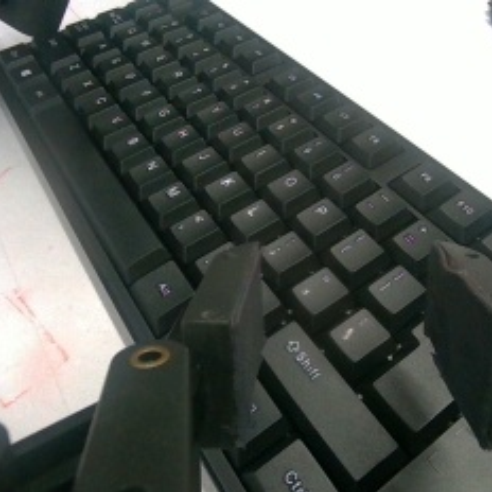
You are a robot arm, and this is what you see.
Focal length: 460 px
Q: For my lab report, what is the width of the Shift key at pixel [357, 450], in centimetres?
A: Around 1.7cm.
